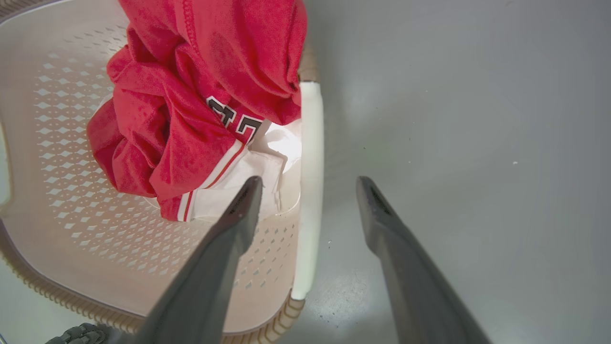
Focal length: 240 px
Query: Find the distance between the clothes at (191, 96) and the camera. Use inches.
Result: 8.6in
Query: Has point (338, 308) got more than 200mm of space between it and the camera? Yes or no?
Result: yes
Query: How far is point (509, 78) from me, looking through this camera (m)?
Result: 0.219m
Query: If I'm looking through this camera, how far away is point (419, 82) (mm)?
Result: 237mm
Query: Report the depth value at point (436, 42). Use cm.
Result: 22.8cm
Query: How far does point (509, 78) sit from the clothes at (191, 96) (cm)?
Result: 30.3cm
